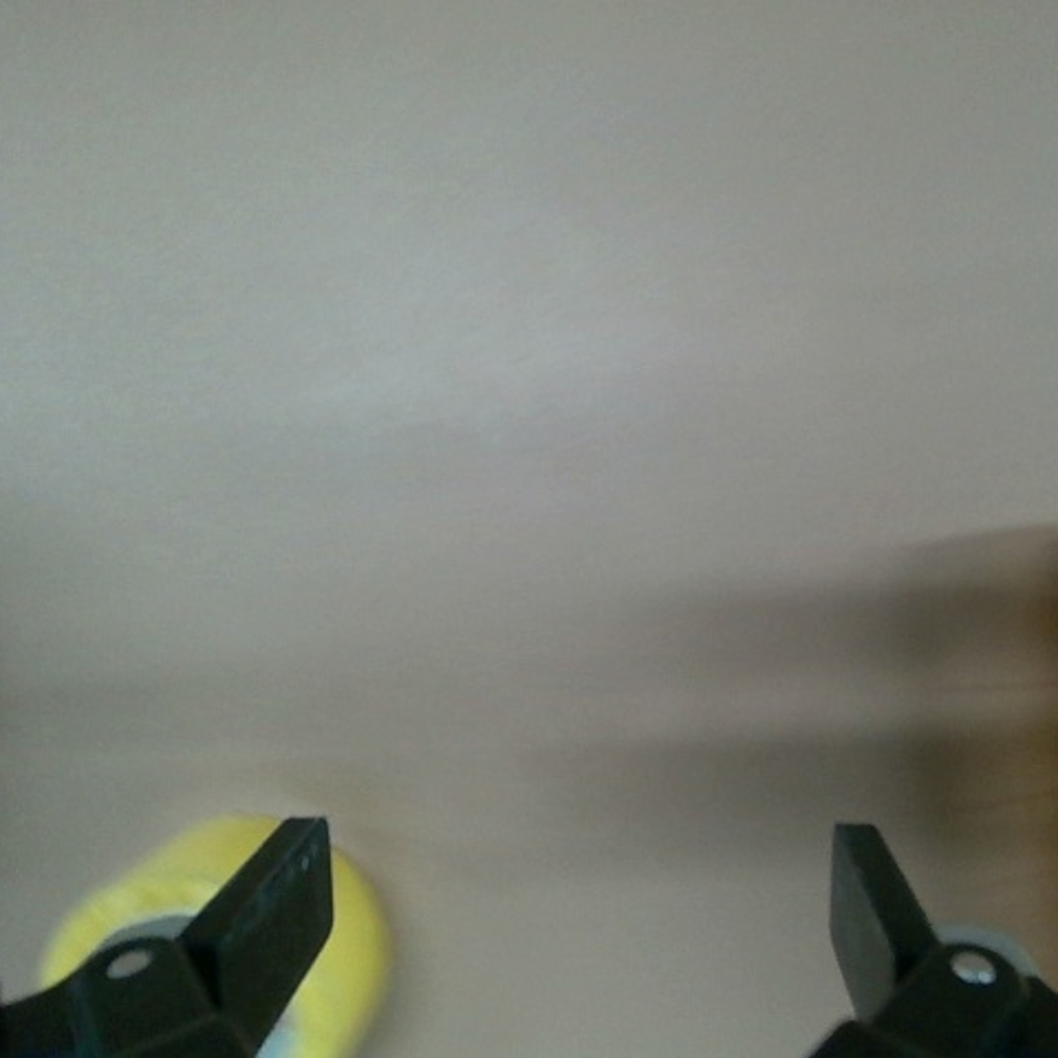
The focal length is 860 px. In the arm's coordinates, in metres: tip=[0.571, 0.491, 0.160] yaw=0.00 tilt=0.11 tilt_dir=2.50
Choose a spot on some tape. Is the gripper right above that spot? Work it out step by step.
Tape: at (366, 937)
Spot straight below the gripper: (652, 663)
Gap right in the image ≈ -0.111 m
Gap up in the image ≈ -0.104 m
Image right, in the arm's axes = (cos(yaw), sin(yaw)) = (cos(0.00), sin(0.00)) = (1.000, 0.000)
Image up, in the arm's axes = (-sin(yaw), cos(yaw)) = (0.000, 1.000)
Move = gap right × image right + gap up × image up = -0.111 × (1.000, 0.000) + (-0.104) × (0.000, 1.000) = (-0.111, -0.104) m
Goal = tip + move = (0.571, 0.491) + (-0.111, -0.104) = (0.460, 0.387) m
Distance to move = √((-0.111)² + (-0.104)²) = 0.152 m
Lined up (within 0.02 m)? 0.152 ≥ 0.02, so no
